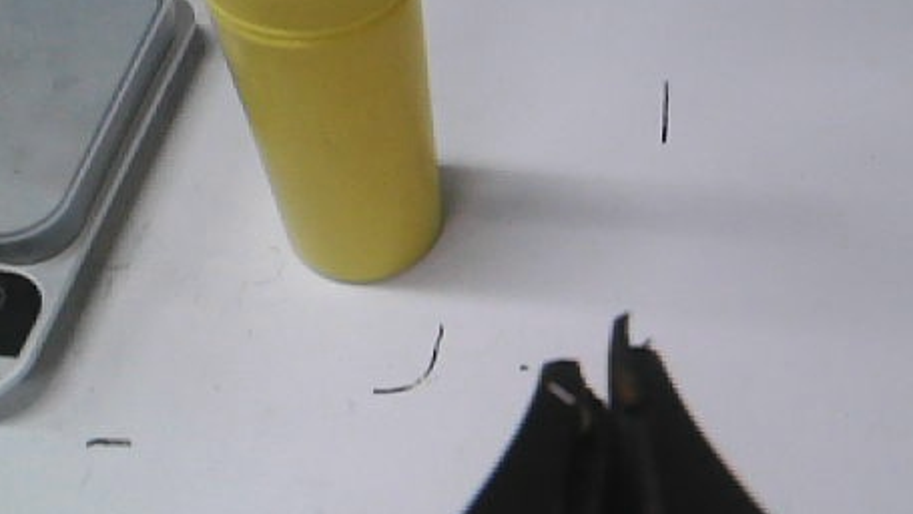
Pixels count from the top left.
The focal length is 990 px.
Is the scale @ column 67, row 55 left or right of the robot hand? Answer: left
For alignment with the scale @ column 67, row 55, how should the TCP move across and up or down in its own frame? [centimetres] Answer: left 21.7 centimetres, down 3.1 centimetres
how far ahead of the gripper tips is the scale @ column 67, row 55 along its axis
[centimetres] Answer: 29.6 centimetres
